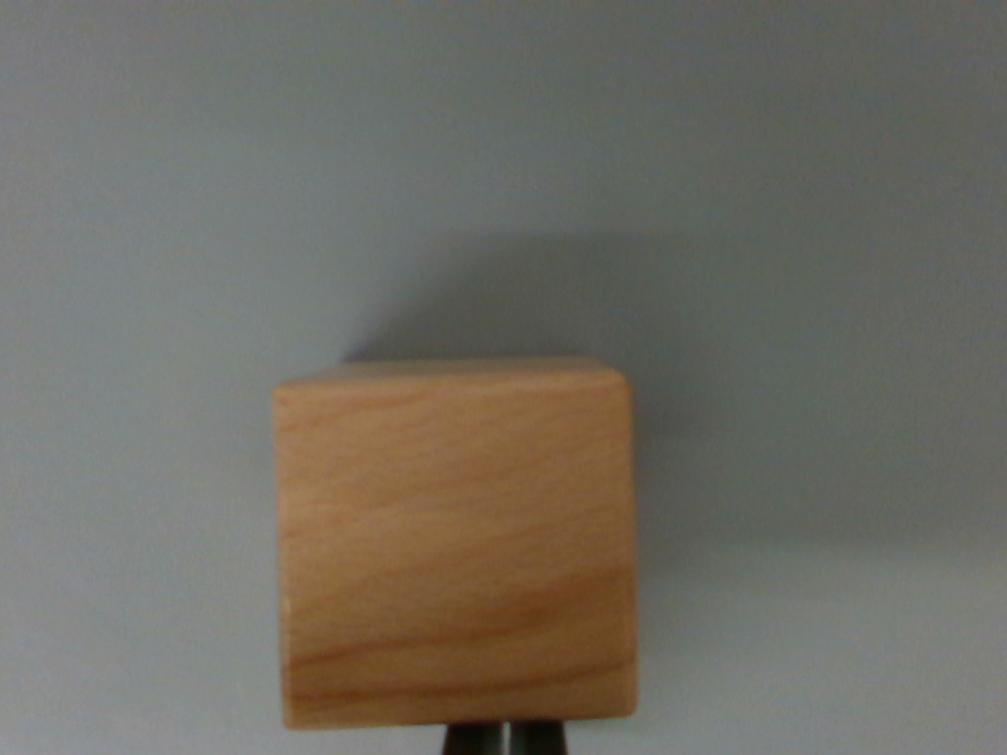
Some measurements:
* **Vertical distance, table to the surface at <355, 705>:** 46 mm
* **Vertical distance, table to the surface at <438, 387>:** 44 mm
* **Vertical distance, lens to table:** 156 mm
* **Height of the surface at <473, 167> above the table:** 0 mm
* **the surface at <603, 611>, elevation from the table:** 46 mm
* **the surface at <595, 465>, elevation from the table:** 45 mm
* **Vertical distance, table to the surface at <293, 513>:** 45 mm
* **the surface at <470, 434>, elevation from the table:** 45 mm
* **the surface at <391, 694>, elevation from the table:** 46 mm
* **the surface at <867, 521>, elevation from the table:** 0 mm
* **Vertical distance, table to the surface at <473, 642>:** 46 mm
